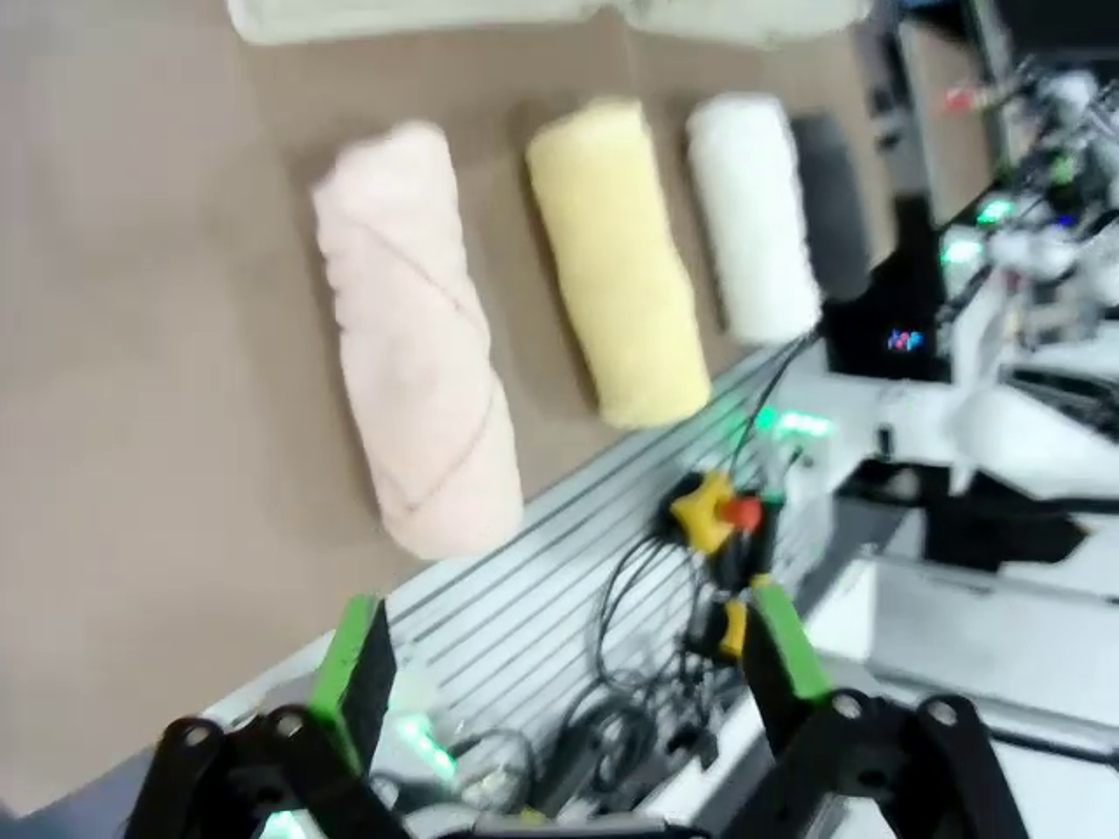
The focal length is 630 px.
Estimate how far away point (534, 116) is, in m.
0.395
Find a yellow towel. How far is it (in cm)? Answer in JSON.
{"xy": [591, 161], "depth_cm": 35.7}
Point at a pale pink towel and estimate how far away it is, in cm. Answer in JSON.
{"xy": [425, 392], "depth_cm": 29.2}
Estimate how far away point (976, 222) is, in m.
1.659
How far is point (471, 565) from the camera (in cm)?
57.5
